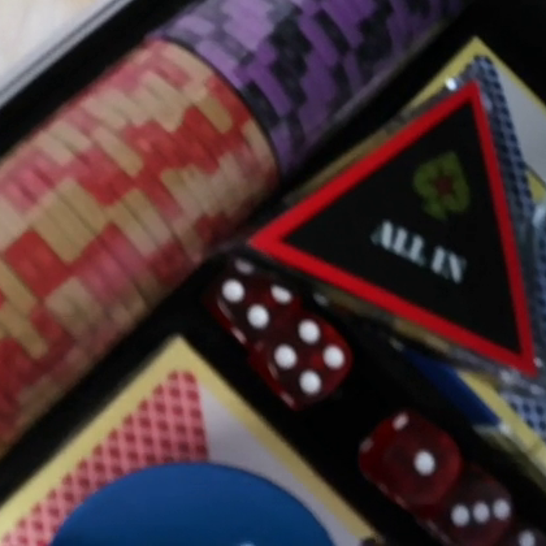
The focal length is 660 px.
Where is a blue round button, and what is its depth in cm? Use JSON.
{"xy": [172, 503], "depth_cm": 9.5}
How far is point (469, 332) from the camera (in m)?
0.116
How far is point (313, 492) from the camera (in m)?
0.116
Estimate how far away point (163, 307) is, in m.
0.124
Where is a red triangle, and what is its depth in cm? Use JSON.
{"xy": [271, 241], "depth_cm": 11.6}
